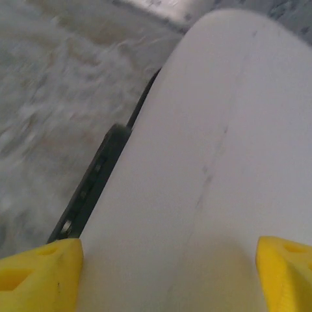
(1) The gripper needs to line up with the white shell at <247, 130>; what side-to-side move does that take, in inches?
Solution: right by 1.6
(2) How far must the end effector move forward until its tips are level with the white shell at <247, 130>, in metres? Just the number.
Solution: 0.056
